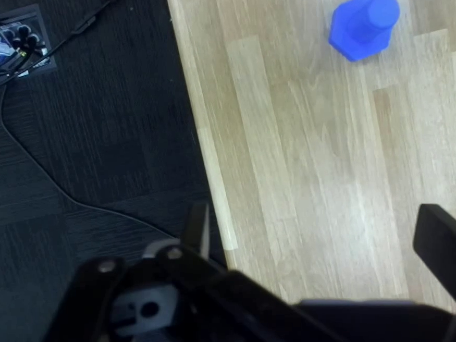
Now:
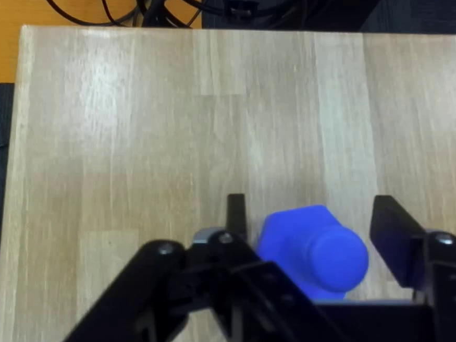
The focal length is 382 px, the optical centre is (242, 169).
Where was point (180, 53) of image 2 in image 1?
out of view
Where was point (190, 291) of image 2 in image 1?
on the gripper
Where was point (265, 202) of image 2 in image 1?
[331, 3]
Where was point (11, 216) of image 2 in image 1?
[183, 42]
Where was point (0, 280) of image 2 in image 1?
[188, 80]
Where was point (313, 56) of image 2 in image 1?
out of view
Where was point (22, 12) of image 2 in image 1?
out of view
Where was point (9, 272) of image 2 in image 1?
[192, 74]
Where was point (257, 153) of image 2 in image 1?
out of view
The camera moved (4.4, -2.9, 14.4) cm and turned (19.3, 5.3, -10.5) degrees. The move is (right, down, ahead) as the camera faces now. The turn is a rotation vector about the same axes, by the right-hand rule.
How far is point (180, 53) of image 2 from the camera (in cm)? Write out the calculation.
In image 1: out of view, so can't triangulate
Depth by eye ≈ 20.6 cm
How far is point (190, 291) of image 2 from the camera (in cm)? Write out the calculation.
In image 1: it moves with the camera, so can't triangulate
Depth by eye ≈ 11.5 cm
